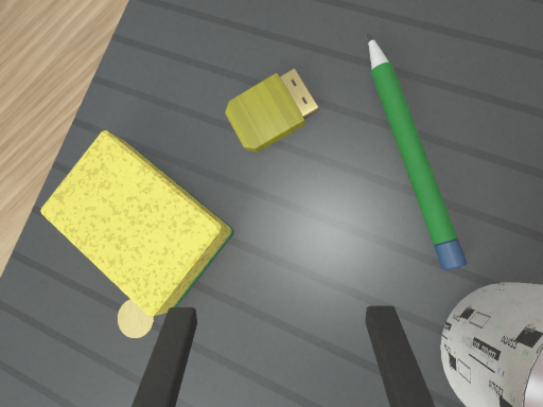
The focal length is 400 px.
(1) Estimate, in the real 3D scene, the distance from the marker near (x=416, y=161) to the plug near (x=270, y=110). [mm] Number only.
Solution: 91
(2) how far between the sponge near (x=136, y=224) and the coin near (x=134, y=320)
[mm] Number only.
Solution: 65
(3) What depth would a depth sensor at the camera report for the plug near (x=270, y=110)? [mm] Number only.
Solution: 245
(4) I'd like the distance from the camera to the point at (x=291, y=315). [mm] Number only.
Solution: 233
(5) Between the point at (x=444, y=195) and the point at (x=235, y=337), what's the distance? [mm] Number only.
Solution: 148
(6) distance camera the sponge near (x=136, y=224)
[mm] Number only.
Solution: 228
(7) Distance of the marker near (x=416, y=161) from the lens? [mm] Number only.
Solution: 220
